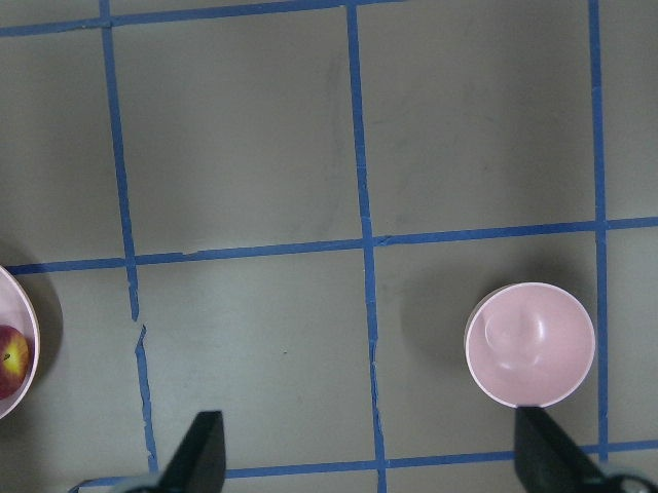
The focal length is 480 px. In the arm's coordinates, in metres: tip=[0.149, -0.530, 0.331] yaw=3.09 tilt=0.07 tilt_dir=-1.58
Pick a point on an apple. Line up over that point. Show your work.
Apple: pixel (14, 351)
Going straight down, the gripper lands at: (347, 294)
Gap right in the picture ~ -0.328 m
Gap up in the picture ~ -0.047 m
Picture right, in the arm's axes = (cos(yaw), sin(yaw)) = (cos(3.09), sin(3.09)) = (-0.999, 0.052)
Picture up, in the arm's axes = (-sin(yaw), cos(yaw)) = (-0.052, -0.999)
Move = gap right * picture right + gap up * picture up = -0.328 * (-0.999, 0.052) + (-0.047) * (-0.052, -0.999) = (0.330, 0.030) m
Goal = tip + move = (0.149, -0.530) + (0.330, 0.030) = (0.479, -0.500) m
Distance to move = sqrt(0.330**2 + 0.030**2) = 0.331 m
Lined up to begin with (within 0.02 m)? 0.331 >= 0.02, so no
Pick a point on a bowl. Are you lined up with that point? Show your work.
Bowl: pixel (528, 339)
Going straight down, the gripper lands at: (347, 294)
Gap right in the picture ~ 0.185 m
Gap up in the picture ~ -0.050 m
Picture right, in the arm's axes = (cos(yaw), sin(yaw)) = (cos(3.09), sin(3.09)) = (-0.999, 0.052)
Picture up, in the arm's axes = (-sin(yaw), cos(yaw)) = (-0.052, -0.999)
Move = gap right * picture right + gap up * picture up = 0.185 * (-0.999, 0.052) + (-0.050) * (-0.052, -0.999) = (-0.182, 0.060) m
Goal = tip + move = (0.149, -0.530) + (-0.182, 0.060) = (-0.033, -0.470) m
Distance to move = sqrt((-0.182)**2 + 0.060**2) = 0.192 m
Lined up (within 0.02 m)? 0.192 >= 0.02, so no
